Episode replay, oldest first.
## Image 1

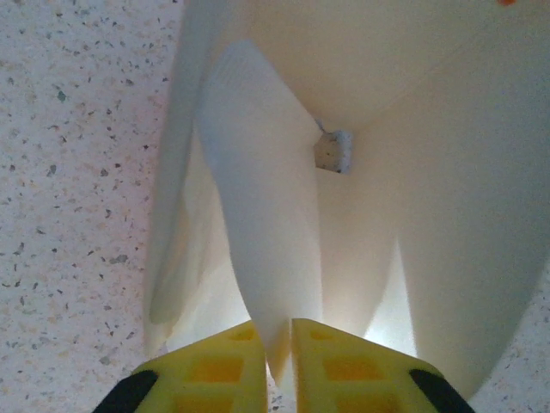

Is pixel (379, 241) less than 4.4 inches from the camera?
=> no
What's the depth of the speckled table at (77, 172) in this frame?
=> About 5.7 inches.
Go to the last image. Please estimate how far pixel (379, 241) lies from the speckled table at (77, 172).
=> Straight line: 5.7 inches.
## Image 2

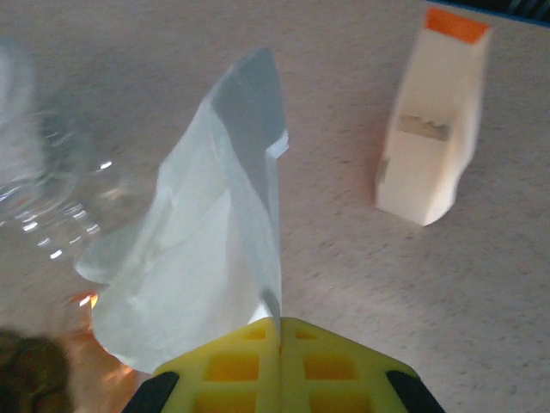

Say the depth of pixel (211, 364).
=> Maybe 2.7 inches.
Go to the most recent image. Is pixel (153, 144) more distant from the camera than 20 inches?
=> no
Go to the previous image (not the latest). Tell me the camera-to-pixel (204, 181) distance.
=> 6.0 inches or so.
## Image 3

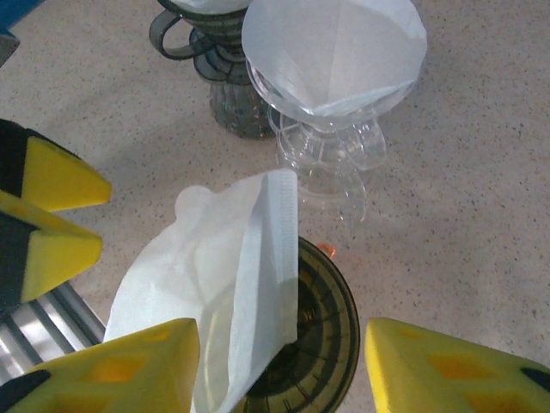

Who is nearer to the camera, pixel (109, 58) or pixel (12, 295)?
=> It's pixel (12, 295).
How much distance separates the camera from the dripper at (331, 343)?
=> Roughly 6.6 inches.
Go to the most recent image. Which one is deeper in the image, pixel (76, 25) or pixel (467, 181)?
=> Pixel (76, 25), I'd say.
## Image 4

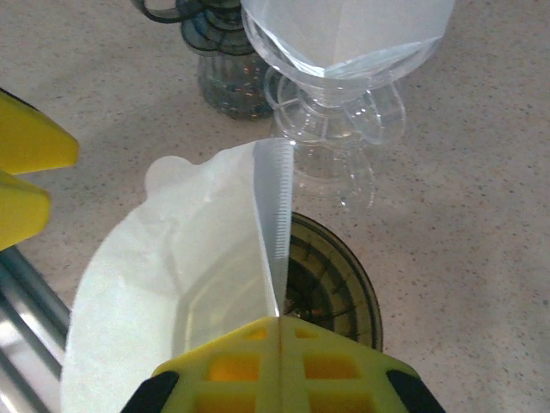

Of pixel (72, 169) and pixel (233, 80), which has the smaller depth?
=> Going with pixel (233, 80).
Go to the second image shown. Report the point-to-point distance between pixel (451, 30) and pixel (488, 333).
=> About 10.3 inches.
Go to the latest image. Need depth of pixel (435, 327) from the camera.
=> I'd say 11.3 inches.
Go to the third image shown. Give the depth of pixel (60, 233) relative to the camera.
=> It's about 5.9 inches away.
